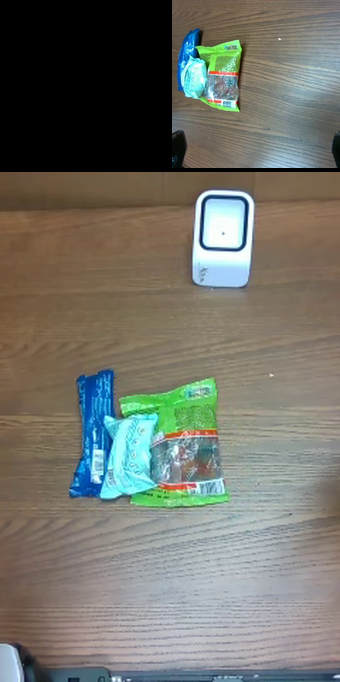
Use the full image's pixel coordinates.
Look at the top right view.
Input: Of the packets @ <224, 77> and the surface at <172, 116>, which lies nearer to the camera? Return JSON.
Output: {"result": "packets @ <224, 77>"}
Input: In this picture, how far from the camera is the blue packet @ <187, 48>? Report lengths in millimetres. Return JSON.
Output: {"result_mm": 435}
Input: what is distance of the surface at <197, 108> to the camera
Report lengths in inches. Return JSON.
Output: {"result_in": 18.2}
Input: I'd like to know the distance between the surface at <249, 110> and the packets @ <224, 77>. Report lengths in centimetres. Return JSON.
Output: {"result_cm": 10.6}
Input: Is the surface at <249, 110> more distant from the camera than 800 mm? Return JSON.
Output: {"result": false}
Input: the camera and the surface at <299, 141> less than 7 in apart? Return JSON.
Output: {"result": false}
